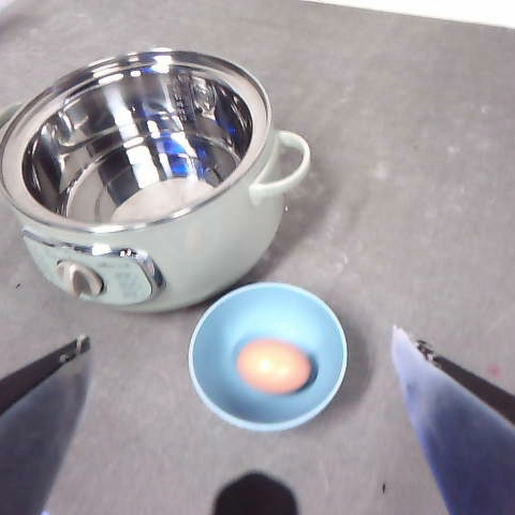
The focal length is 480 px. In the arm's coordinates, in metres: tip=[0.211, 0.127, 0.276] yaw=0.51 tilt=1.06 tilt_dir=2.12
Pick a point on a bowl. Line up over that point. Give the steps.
Bowl: pixel (262, 310)
Where the gripper would land: below the picture
Error right in the picture ≈ -0.003 m
Error up in the picture ≈ 0.161 m
Picture right, in the arm's axes = (cos(yaw), sin(yaw)) = (cos(0.51), sin(0.51)) = (0.873, 0.488)
Picture up, in the arm's axes = (-sin(yaw), cos(yaw)) = (-0.488, 0.873)
Move = error right × picture right + error up × picture up = -0.003 × (0.873, 0.488) + 0.161 × (-0.488, 0.873) = (-0.081, 0.139) m
New position = tip + move = (0.211, 0.127) + (-0.081, 0.139) = (0.130, 0.266) m
Length of the move = √((-0.081)² + 0.139²) = 0.161 m
Lined up before the move (within 0.02 m)? 0.161 ≥ 0.02, so no
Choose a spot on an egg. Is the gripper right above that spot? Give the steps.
Egg: pixel (274, 365)
Where the gripper would land: below the picture
Error right in the picture ≈ 0.006 m
Error up in the picture ≈ 0.109 m
Picture right, in the arm's axes = (cos(yaw), sin(yaw)) = (cos(0.51), sin(0.51)) = (0.873, 0.488)
Picture up, in the arm's axes = (-sin(yaw), cos(yaw)) = (-0.488, 0.873)
Move = error right × picture right + error up × picture up = 0.006 × (0.873, 0.488) + 0.109 × (-0.488, 0.873) = (-0.048, 0.098) m
New position = tip + move = (0.211, 0.127) + (-0.048, 0.098) = (0.163, 0.225) m
Length of the move = √((-0.048)² + 0.098²) = 0.109 m
Lined up (within 0.02 m)? 0.109 ≥ 0.02, so no
